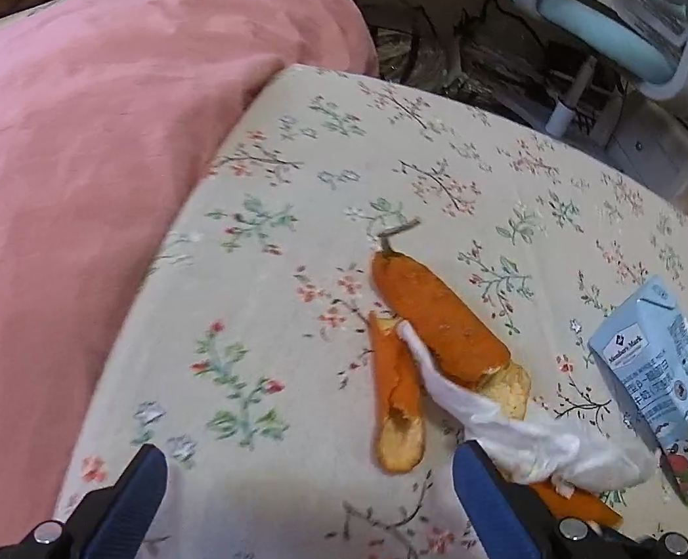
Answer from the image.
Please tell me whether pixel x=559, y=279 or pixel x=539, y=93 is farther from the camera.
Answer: Pixel x=539, y=93.
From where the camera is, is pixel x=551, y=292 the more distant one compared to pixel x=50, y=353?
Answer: Yes.
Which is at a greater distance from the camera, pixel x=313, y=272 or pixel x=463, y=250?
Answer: Pixel x=463, y=250.
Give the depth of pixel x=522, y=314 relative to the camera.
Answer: About 19.2 cm.
